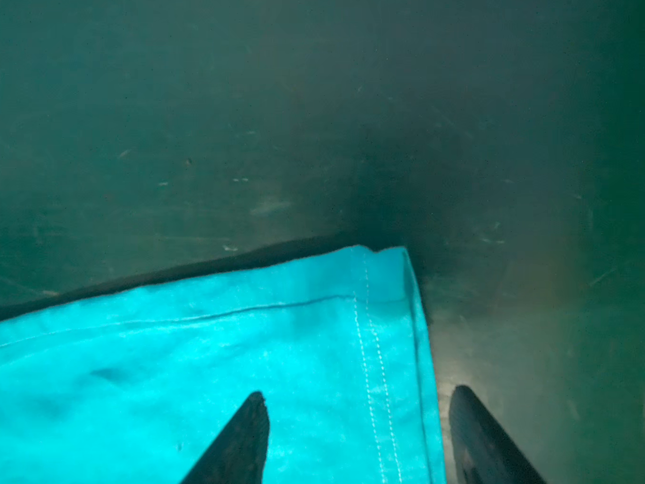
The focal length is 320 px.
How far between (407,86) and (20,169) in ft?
0.441

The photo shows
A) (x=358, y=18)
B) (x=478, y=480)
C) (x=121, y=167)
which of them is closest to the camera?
(x=478, y=480)

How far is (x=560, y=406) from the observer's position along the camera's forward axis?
0.109m

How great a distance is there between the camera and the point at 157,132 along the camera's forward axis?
0.110 metres

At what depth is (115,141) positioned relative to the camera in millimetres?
113

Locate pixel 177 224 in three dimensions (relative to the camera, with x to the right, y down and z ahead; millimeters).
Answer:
(-50, -6, 116)

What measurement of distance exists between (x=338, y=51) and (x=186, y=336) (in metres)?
0.106

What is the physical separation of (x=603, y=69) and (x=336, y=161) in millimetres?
83

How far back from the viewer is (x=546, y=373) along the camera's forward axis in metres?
0.107

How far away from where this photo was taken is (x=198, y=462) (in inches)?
2.91

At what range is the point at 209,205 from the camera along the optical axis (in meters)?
0.113

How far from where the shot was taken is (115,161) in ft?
0.375

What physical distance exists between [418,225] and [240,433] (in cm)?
7.5

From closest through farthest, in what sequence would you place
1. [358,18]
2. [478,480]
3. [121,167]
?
[478,480], [358,18], [121,167]

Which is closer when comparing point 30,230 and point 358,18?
point 358,18

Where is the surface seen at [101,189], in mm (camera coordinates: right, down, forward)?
(-76, -17, 117)

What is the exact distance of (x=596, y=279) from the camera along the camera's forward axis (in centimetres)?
9.8

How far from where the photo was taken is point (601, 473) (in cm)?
11.2

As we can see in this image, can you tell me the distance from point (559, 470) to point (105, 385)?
17.6cm

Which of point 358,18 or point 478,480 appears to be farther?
point 358,18

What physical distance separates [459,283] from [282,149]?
0.073m

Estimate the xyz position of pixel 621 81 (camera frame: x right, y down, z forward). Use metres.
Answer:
(0.089, -0.045, 0.086)

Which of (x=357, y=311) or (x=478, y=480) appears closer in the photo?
(x=478, y=480)
